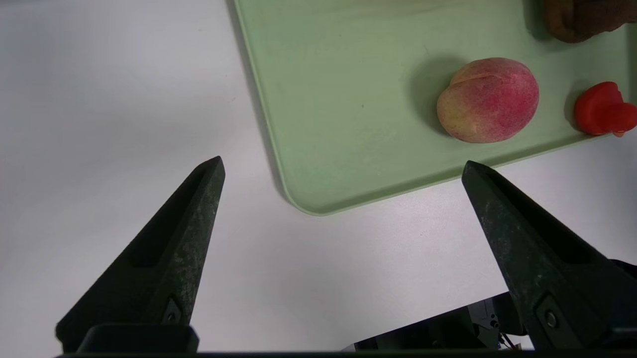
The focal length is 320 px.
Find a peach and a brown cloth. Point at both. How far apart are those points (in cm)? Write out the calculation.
Peach: at (487, 102), depth ≈ 24.0 cm
Brown cloth: at (578, 19), depth ≈ 28.0 cm
Offset in the image plane ≈ 13.2 cm
Depth offset = 28.0 - 24.0 = 4.0 cm
Total distance = √(offset in the image plane² + depth offset²) = √(13.2² + 4.0²) = 13.8 cm
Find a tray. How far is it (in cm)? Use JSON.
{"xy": [357, 60], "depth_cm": 28.8}
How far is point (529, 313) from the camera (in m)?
0.086
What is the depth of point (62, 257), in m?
0.273
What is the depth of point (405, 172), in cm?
30.8
